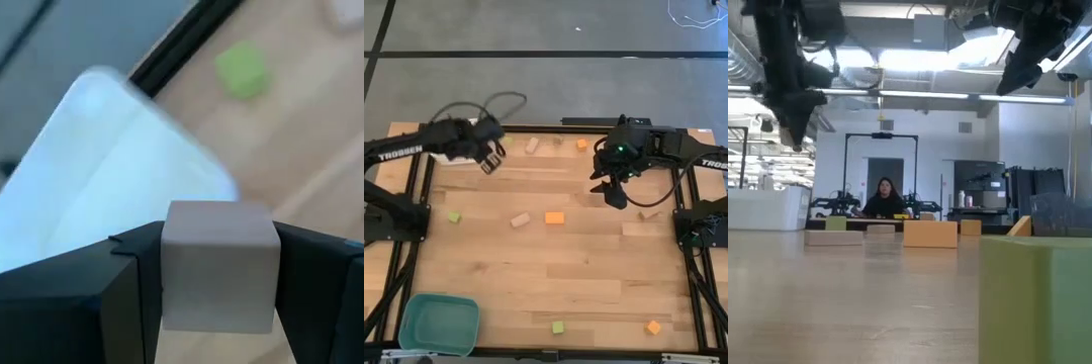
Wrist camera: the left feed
I'm wondering whether the green block seen at (x=242, y=70) is less wide than 0.052 m. Answer: Yes.
Compute the norm of the vector from the green block seen at (x=242, y=70) to the tan block seen at (x=220, y=265). (Unit: m) Answer: 0.188 m.
Which of the tan block seen at (x=220, y=265) and the white tray seen at (x=102, y=173) is the camera farther from? Answer: The white tray.
